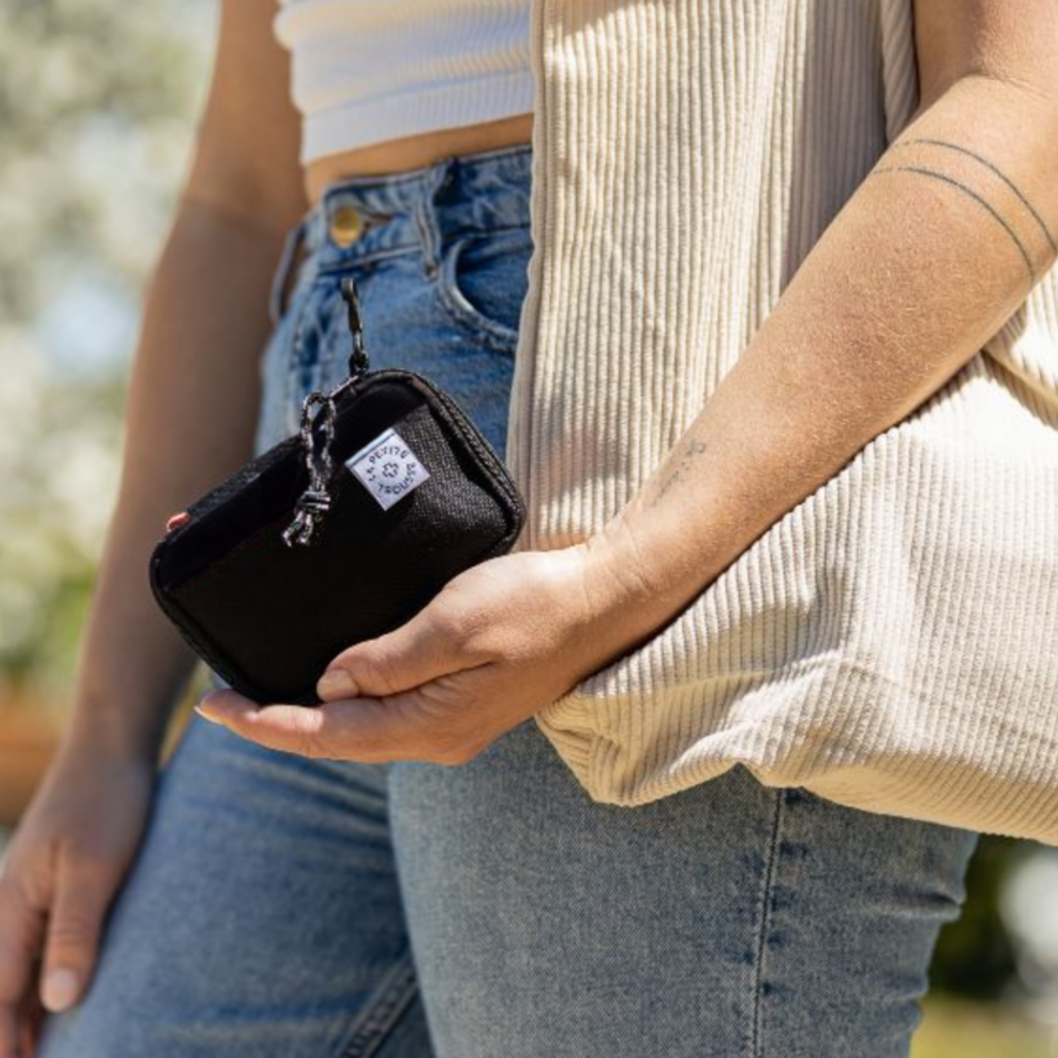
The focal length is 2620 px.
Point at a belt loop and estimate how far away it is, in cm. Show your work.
Position in the image: (430, 212)
Edge pixels: (426, 273), (441, 159)
Span in the image = sqrt((441 - 426)^2 + (273 - 159)^2) = 115 px
Real span: about 4.6 cm
Depth = focal length * real span / span in the image = 2620 * 4.6 / 115 = 104.8 cm
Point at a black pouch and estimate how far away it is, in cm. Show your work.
Position in the image: (335, 529)
Edge pixels: (190, 645), (471, 422)
Span in the image = sqrt((471 - 190)^2 + (645 - 422)^2) = 359 px
Real span: about 13.1 cm
Depth = focal length * real span / span in the image = 2620 * 13.1 / 359 = 95.6 cm
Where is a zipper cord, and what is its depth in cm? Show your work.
Position in the image: (321, 458)
Edge pixels: (299, 543), (354, 281)
Span in the image = sqrt((354 - 299)^2 + (543 - 281)^2) = 268 px
Real span: about 9.6 cm
Depth = focal length * real span / span in the image = 2620 * 9.6 / 268 = 93.9 cm
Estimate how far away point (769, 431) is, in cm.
91.2
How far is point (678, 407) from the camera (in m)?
0.938
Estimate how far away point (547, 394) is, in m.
0.946
